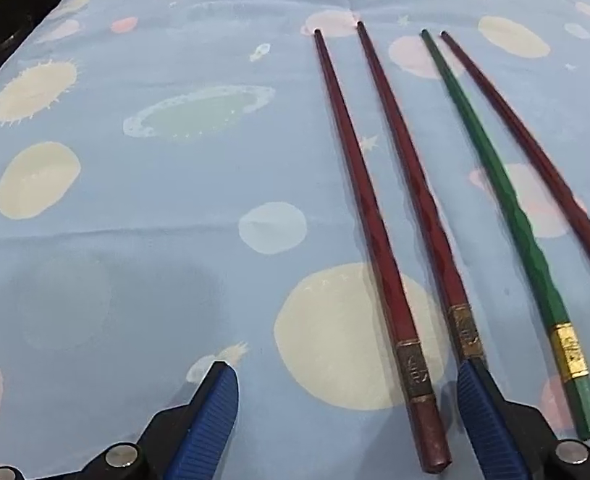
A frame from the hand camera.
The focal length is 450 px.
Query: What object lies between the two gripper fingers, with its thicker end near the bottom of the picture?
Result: It is a dark red chopstick.
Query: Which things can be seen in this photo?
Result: Three dark red chopsticks, a green chopstick, a spotted cloth and gripper fingers
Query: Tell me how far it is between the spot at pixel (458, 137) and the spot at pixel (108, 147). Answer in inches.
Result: 6.4 inches
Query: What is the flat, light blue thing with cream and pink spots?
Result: It is a patterned cloth.
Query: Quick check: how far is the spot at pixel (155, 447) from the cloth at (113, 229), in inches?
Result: 4.1 inches
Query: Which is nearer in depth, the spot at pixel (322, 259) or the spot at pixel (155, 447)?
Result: The spot at pixel (155, 447)
